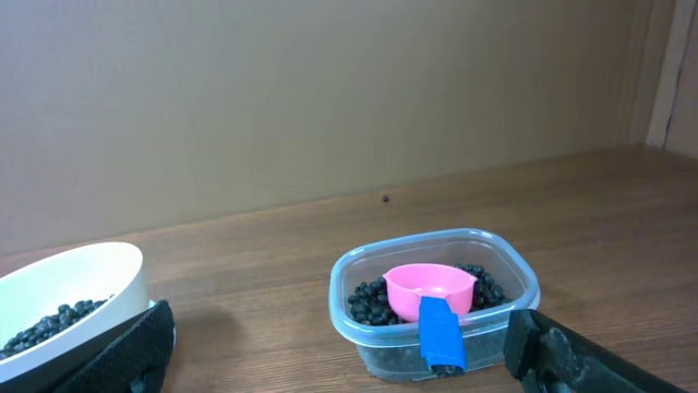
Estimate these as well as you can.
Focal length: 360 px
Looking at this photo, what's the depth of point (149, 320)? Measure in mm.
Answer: 84 millimetres
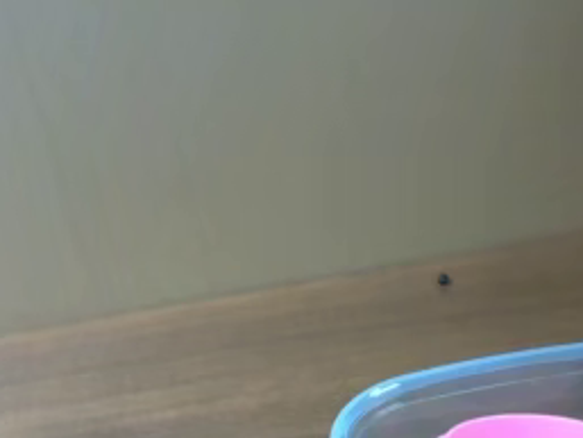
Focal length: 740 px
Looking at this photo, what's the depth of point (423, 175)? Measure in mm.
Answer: 610 millimetres
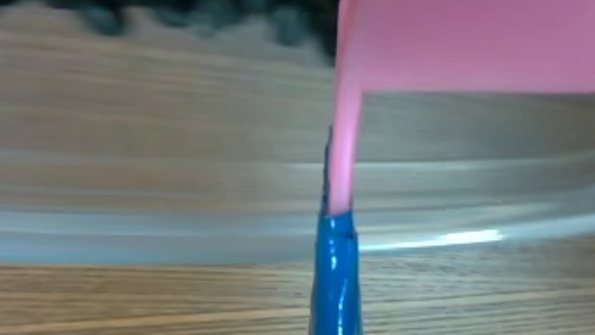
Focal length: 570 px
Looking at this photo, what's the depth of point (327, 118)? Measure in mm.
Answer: 157 millimetres
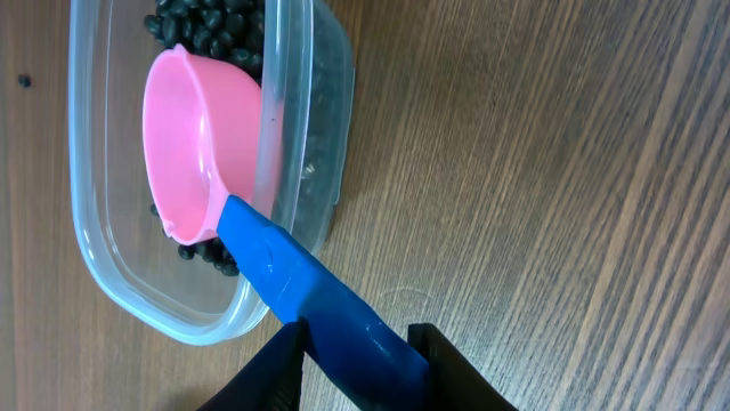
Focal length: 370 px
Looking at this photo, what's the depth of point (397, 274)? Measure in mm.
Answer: 181 millimetres
